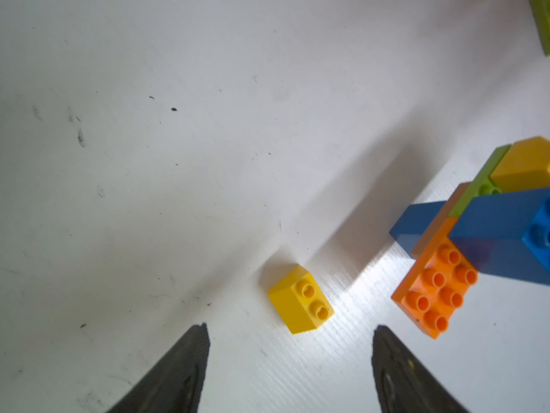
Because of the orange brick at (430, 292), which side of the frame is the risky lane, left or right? Right
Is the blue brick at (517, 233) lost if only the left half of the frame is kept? Yes
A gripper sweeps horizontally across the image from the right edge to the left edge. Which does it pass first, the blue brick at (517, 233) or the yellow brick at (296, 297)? The blue brick
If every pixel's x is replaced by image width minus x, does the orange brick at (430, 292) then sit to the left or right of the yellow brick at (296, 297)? Left
